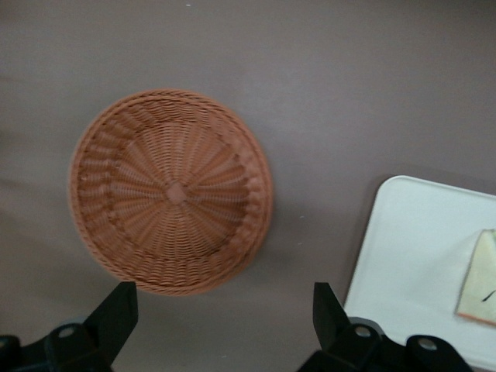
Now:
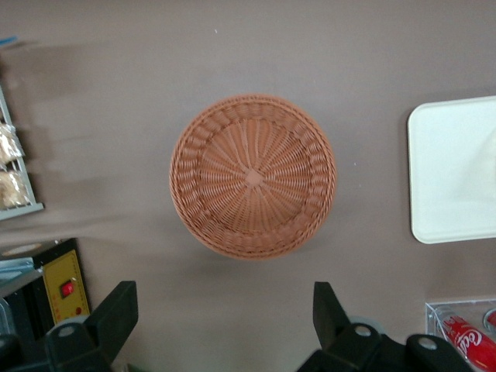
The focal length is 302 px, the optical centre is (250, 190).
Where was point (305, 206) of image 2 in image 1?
[226, 246]
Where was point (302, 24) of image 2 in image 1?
[292, 31]
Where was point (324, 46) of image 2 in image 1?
[309, 67]
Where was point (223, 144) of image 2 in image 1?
[154, 141]
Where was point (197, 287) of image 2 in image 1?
[78, 294]
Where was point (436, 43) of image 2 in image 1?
[442, 108]
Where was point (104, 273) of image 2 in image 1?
out of view
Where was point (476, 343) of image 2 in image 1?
out of view
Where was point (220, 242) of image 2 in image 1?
[110, 255]
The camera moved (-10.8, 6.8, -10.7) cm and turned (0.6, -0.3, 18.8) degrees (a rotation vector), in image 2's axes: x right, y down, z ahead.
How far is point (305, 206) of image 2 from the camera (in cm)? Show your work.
In image 1: (226, 246)
Lens distortion: small
With the camera's turn undone = (226, 246) rotated by (-0.6, 0.3, -18.8) degrees = (247, 254)
Shift in x = 247 - 305 = -58 px
Pixels from centre = 247 - 250 = -3 px
Depth = (focal length * move right - pixels from centre * move ahead) / shift = (302 * (-10.8) - (-3) * (-10.7)) / (-58) = (-3261.6 - 32.1) / (-58) = -3293.7 / (-58) = 56.8 cm
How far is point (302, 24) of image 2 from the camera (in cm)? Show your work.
In image 1: (292, 31)
Lens distortion: small
With the camera's turn undone = (292, 31) rotated by (-0.6, 0.3, -18.8) degrees = (241, 30)
Shift in x = 241 - 302 = -61 px
Pixels from centre = 241 - 250 = -9 px
Depth = (focal length * move right - pixels from centre * move ahead) / shift = (302 * (-10.8) - (-9) * (-10.7)) / (-61) = (-3261.6 - 96.3) / (-61) = -3357.9 / (-61) = 55.0 cm
